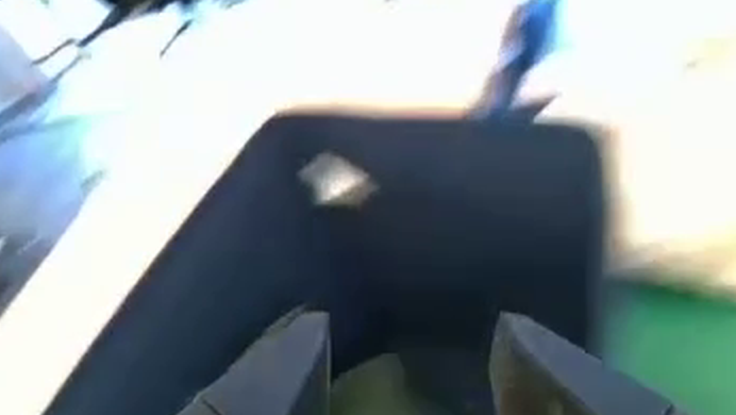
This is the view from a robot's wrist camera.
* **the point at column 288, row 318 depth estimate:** 517mm.
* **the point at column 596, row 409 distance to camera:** 74mm.
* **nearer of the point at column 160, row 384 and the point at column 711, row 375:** The point at column 160, row 384.
